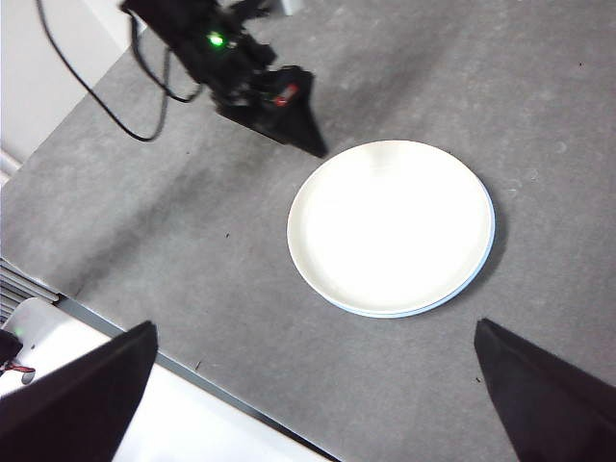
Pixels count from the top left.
<question>In this image, is the point at [548, 123] over 22 cm away from the camera? Write 1 for yes and 0 for no.</question>
<answer>1</answer>
<question>The point at [89, 132] is how far from the camera?</question>
<answer>75.1 cm.</answer>
<question>Is the point at [581, 13] nearer to the camera than the point at [271, 397], or the other way round?</question>
<answer>The point at [271, 397].</answer>
<question>Could you estimate how far the white plate located at [391, 225] is from the camera?</question>
<answer>46.1 cm.</answer>
<question>Guess how far the point at [190, 372] is from the lens.</question>
<answer>45.7 cm.</answer>
